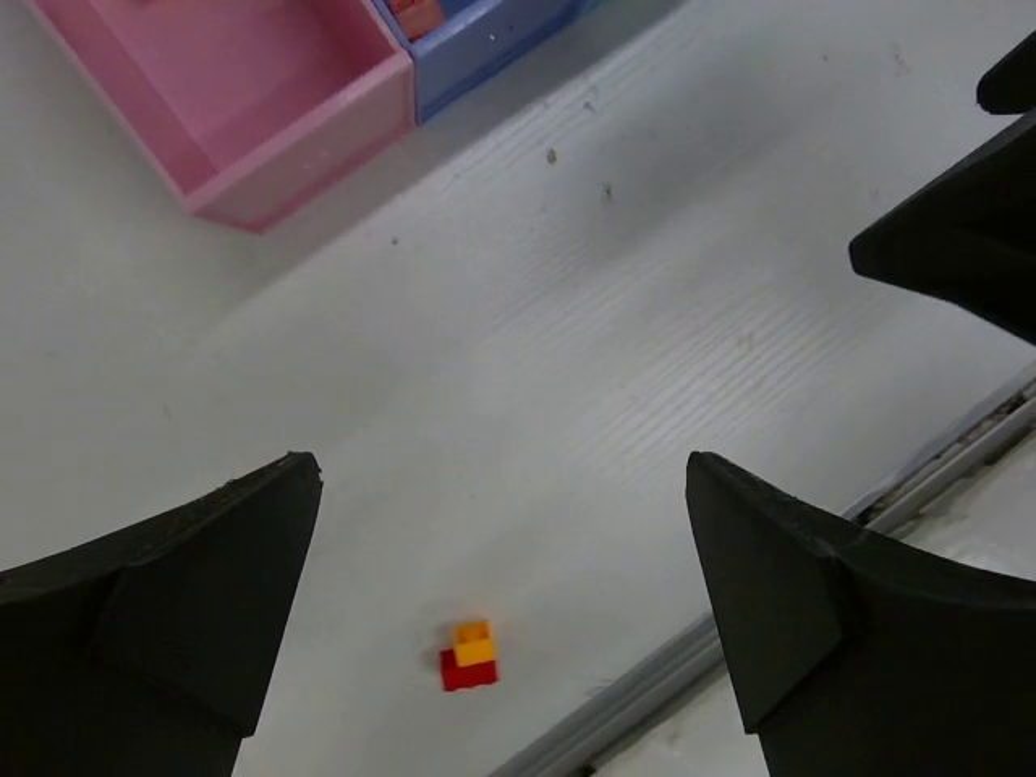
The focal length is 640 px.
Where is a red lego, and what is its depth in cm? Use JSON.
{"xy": [458, 679], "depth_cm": 26.4}
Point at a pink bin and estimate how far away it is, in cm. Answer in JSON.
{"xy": [256, 101], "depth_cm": 22.9}
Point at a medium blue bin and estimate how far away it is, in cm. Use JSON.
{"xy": [488, 33], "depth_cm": 19.3}
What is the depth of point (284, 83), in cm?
22.9
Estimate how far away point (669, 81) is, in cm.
25.3
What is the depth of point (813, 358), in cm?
28.1
